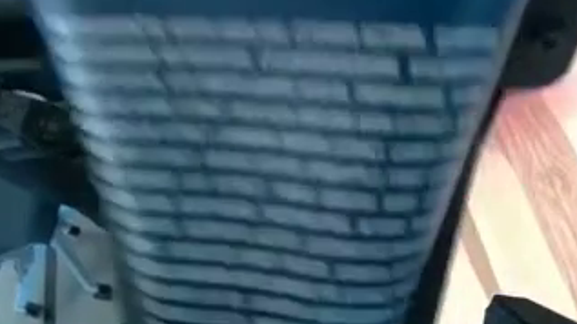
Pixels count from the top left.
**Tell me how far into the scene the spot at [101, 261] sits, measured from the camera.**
About 78.5 in.

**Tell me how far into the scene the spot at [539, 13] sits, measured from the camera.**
About 4.0 in.

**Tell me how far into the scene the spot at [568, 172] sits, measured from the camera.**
About 17.7 in.

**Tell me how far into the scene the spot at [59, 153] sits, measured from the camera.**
About 27.4 in.

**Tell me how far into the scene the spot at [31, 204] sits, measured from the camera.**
About 64.5 in.

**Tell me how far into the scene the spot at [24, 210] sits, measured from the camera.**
About 64.5 in.

